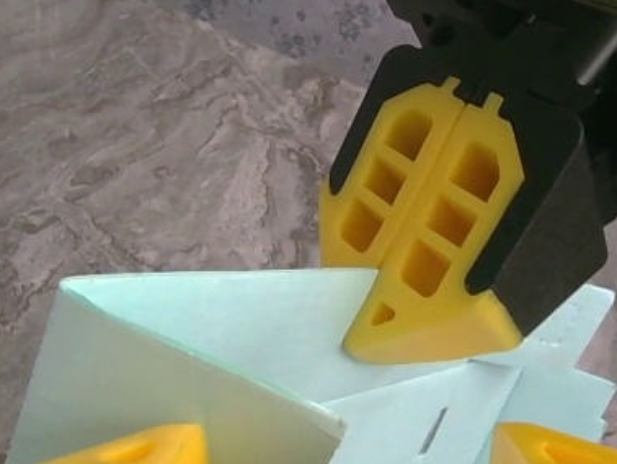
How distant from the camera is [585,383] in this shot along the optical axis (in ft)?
0.771

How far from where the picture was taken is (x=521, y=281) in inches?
5.21

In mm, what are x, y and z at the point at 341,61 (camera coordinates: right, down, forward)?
(40, -201, 748)

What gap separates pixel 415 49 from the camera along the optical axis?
0.147 meters

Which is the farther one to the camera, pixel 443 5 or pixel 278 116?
pixel 278 116

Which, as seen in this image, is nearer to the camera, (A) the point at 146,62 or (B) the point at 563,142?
(B) the point at 563,142

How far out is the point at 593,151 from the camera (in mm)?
136

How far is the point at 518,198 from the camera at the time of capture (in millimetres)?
124

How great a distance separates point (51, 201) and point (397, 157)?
391 mm

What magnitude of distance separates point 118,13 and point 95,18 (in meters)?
0.027

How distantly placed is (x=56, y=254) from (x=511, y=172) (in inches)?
15.20

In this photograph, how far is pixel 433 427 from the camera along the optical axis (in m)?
0.210

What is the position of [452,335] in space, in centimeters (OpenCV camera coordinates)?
(3.1, 2.2, 13.7)

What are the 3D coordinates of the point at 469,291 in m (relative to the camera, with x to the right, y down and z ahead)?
(0.032, 0.012, 0.128)

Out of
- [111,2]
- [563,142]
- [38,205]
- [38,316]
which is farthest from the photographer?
[111,2]

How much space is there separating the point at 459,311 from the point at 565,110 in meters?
0.045

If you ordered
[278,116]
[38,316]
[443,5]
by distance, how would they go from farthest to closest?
[278,116] → [38,316] → [443,5]

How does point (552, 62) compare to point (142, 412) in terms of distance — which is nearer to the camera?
point (142, 412)

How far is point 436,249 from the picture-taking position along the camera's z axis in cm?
13.4

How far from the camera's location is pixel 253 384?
0.088 m

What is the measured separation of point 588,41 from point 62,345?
0.107 m

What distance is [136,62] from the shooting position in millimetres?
610

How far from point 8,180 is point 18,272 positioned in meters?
0.085
